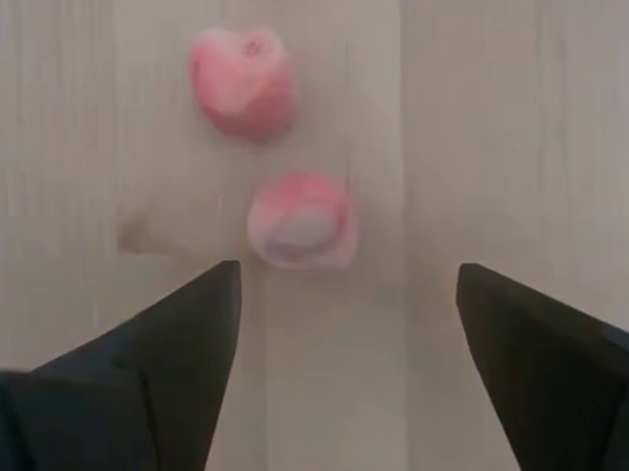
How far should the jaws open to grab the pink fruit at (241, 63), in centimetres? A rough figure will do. 3 cm.
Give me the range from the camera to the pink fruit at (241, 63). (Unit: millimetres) 118 mm.
